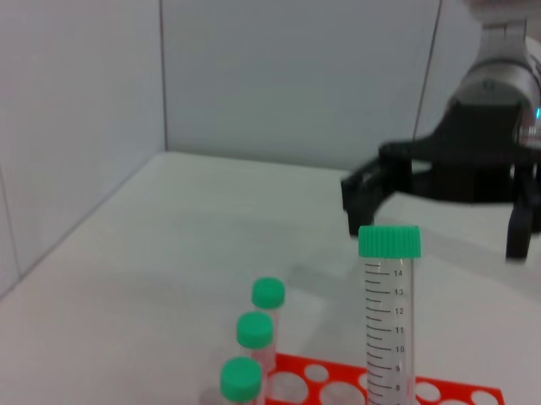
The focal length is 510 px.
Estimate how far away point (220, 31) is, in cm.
72.6
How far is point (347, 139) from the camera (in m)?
0.778
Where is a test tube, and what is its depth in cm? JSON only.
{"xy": [269, 288], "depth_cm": 32.0}
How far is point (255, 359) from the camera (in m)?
0.294
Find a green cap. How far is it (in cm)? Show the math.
Position in the image: (241, 379)
Edges: (221, 379), (261, 379)
Size in the image = 261 - 221 = 40 px
Physical size ≈ 2.0 cm
Depth = focal length × physical size / size in the image = 510 × 2.0 / 40 = 25.5 cm
